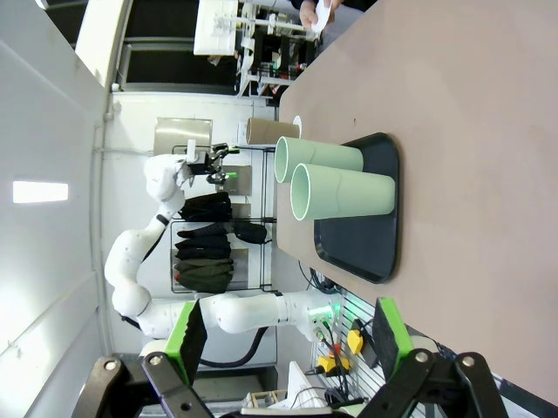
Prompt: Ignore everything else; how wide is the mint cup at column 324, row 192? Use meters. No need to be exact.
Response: 0.07 meters

